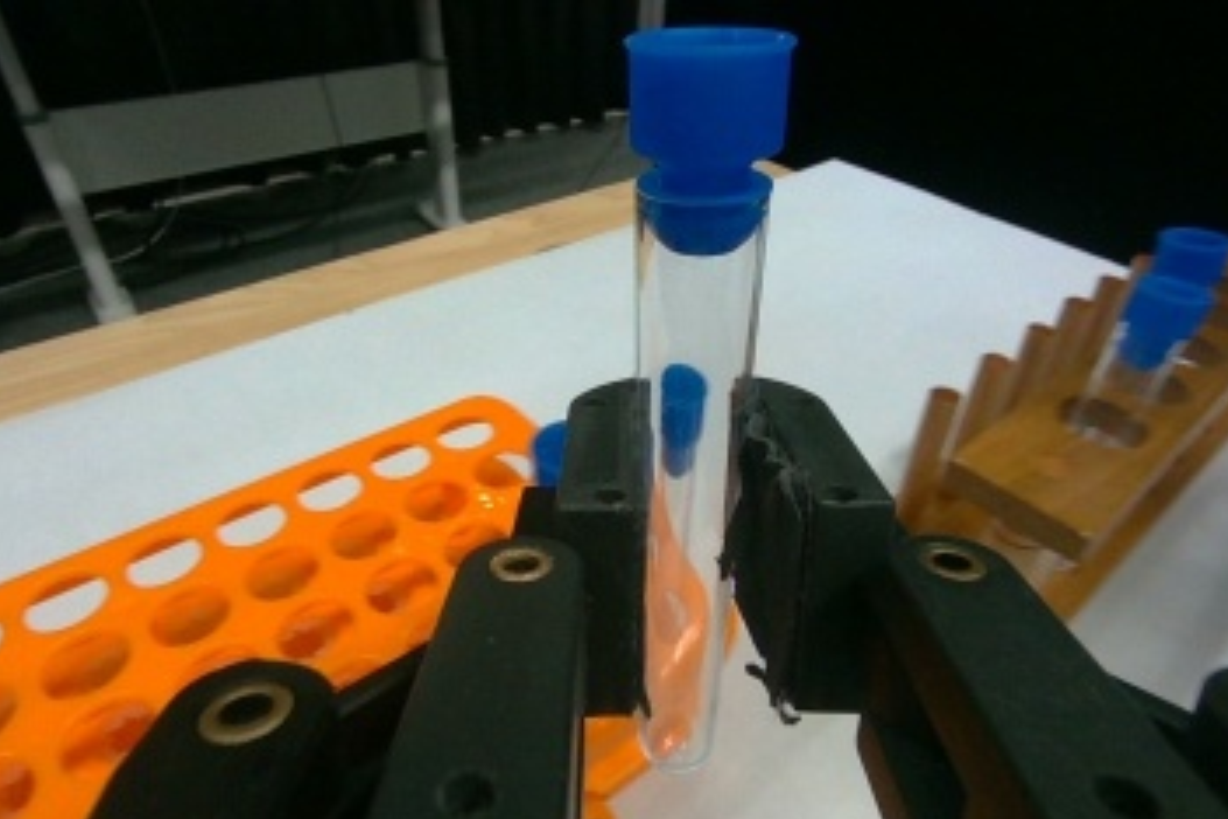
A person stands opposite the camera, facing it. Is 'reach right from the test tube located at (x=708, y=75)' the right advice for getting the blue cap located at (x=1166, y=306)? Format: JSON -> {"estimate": "no"}
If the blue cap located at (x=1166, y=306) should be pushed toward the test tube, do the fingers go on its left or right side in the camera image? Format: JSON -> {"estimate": "right"}
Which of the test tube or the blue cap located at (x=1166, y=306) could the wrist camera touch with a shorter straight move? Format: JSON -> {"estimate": "the test tube"}
